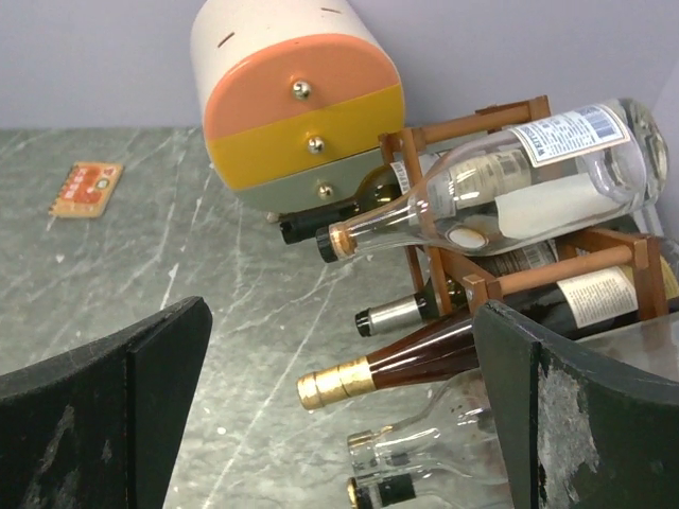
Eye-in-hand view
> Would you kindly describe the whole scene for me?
Several clear and dark glass bottles lie on their sides on the right, some of them in a wooden rack on a grey marbled surface. Behind them is a rounded white object with an orange, yellow and grey-green front and metal knobs, and a small orange item lies off to the left. Two dark gripper fingers reach in from the lower part of the view.
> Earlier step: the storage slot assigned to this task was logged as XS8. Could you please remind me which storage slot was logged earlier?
Slot XS8
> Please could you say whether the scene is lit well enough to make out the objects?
Yes, the lighting is bright enough to see the objects clearly.
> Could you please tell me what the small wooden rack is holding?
Several glass bottles
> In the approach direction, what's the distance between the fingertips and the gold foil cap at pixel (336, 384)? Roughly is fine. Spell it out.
three inches
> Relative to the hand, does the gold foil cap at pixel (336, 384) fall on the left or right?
left
